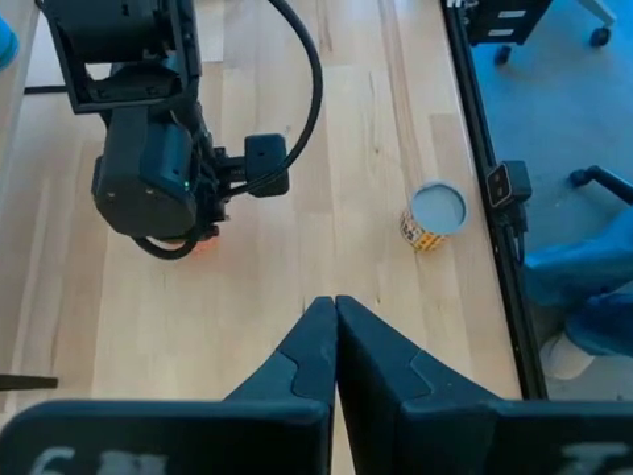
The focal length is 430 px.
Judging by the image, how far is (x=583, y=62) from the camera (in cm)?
179.4

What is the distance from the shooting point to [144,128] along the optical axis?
10.45 inches

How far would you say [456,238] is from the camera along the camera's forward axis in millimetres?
547

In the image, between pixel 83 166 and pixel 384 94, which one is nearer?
pixel 83 166

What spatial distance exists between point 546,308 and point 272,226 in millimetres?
1166

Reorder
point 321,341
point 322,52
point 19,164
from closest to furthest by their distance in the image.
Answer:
point 321,341 < point 19,164 < point 322,52

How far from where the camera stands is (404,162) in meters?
0.577

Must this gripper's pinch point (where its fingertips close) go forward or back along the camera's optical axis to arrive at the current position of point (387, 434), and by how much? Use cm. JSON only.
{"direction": "back", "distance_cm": 4.6}

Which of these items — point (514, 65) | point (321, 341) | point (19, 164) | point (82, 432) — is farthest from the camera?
point (514, 65)

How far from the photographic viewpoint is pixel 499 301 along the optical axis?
0.523 m

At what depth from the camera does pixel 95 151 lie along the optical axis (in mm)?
555

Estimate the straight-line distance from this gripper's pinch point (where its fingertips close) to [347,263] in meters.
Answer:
0.417

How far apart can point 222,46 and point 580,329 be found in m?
1.187

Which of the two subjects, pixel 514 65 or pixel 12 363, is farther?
pixel 514 65

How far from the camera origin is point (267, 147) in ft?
1.378

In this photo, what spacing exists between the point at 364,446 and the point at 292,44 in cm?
64.5

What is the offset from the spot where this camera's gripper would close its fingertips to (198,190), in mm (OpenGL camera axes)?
(-103, 60, -247)

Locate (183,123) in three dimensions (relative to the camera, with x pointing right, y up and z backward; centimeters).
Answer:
(-9.2, 7.9, -28.9)

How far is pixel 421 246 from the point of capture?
0.526 metres

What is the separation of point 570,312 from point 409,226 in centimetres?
108.8

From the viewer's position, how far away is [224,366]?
1.560ft

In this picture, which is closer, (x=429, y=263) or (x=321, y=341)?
(x=321, y=341)

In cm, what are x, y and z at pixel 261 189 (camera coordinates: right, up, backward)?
(-5.4, 4.6, -41.1)

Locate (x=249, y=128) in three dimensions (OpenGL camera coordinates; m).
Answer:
(-0.092, 0.148, -0.579)

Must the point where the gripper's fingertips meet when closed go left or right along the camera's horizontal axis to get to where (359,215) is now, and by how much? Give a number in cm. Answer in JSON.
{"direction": "right", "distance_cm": 5.0}

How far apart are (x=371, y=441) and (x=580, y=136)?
192.5 centimetres

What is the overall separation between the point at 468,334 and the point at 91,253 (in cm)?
46.3
